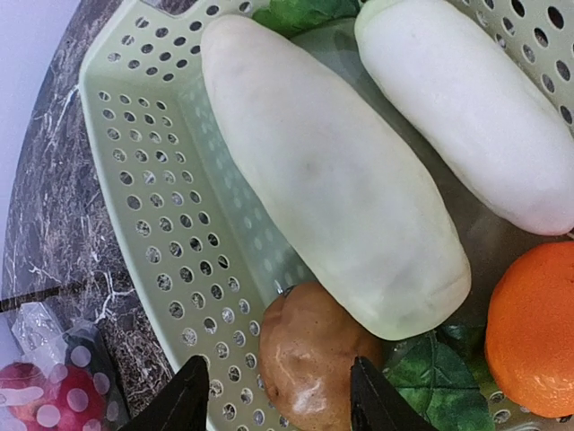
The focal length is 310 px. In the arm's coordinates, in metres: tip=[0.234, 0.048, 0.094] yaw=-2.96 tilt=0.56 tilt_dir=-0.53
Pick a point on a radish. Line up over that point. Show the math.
Radish: pixel (499, 134)
Spot straight below the gripper: (316, 329)
Error right in the image ≈ 0.071 m
Error up in the image ≈ 0.081 m
Image right, in the arm's axes = (cos(yaw), sin(yaw)) = (cos(-2.96), sin(-2.96)) = (-0.984, -0.181)
Image up, in the arm's axes = (-sin(yaw), cos(yaw)) = (0.181, -0.984)
Move = error right · image right + error up · image up = 0.071 · (-0.984, -0.181) + 0.081 · (0.181, -0.984) = (-0.055, -0.093) m
Goal = tip + move = (0.234, 0.048) + (-0.055, -0.093) = (0.179, -0.045) m
Length of the move = √((-0.055)² + (-0.093)²) = 0.108 m
Already lined up (within 0.02 m)? 0.108 ≥ 0.02, so no
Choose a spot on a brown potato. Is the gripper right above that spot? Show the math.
Brown potato: pixel (311, 341)
Spot straight below the gripper: (316, 329)
Error right in the image ≈ -0.002 m
Error up in the image ≈ -0.006 m
Image right, in the arm's axes = (cos(yaw), sin(yaw)) = (cos(-2.96), sin(-2.96)) = (-0.984, -0.181)
Image up, in the arm's axes = (-sin(yaw), cos(yaw)) = (0.181, -0.984)
Move = error right · image right + error up · image up = -0.002 · (-0.984, -0.181) + (-0.006) · (0.181, -0.984) = (0.001, 0.006) m
Goal = tip + move = (0.234, 0.048) + (0.001, 0.006) = (0.235, 0.054) m
Length of the move = √(0.001² + 0.006²) = 0.006 m
Lined up (within 0.02 m)? 0.006 < 0.02, so yes
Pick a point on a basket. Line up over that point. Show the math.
Basket: pixel (210, 260)
Spot straight below the gripper: (316, 329)
Error right in the image ≈ -0.075 m
Error up in the image ≈ 0.018 m
Image right, in the arm's axes = (cos(yaw), sin(yaw)) = (cos(-2.96), sin(-2.96)) = (-0.984, -0.181)
Image up, in the arm's axes = (-sin(yaw), cos(yaw)) = (0.181, -0.984)
Move = error right · image right + error up · image up = -0.075 · (-0.984, -0.181) + 0.018 · (0.181, -0.984) = (0.077, -0.004) m
Goal = tip + move = (0.234, 0.048) + (0.077, -0.004) = (0.311, 0.044) m
Length of the move = √(0.077² + (-0.004)²) = 0.077 m
Already lined up (within 0.02 m)? 0.077 ≥ 0.02, so no
